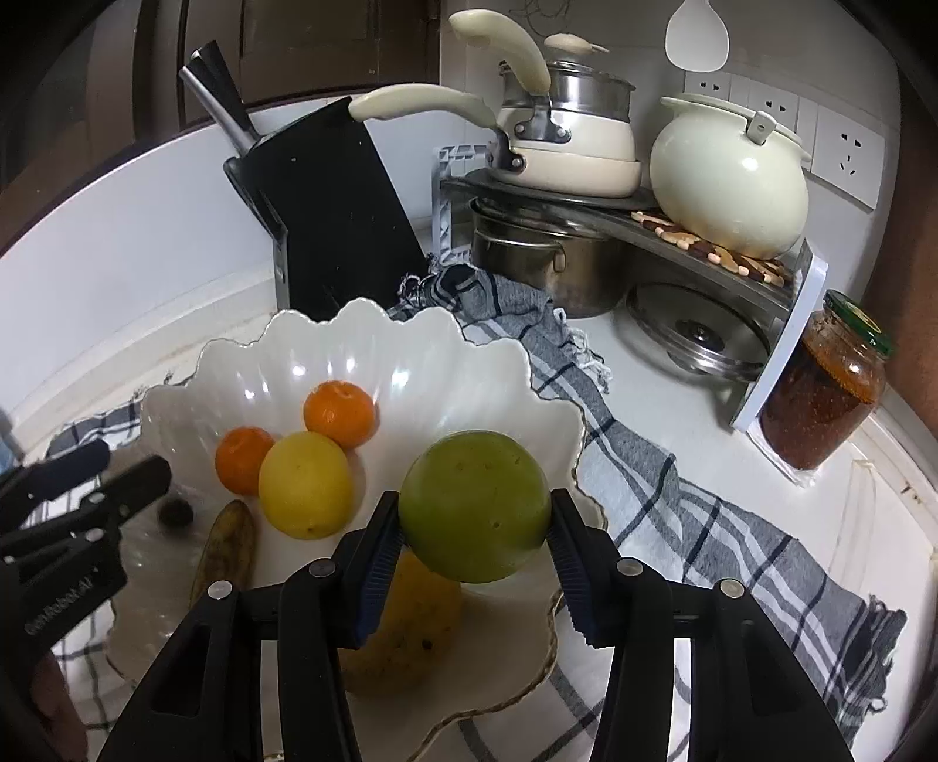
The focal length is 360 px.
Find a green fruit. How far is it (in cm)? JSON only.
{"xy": [473, 506], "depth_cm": 9.3}
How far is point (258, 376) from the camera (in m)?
0.24
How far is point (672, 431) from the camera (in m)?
0.27
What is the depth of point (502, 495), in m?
0.09
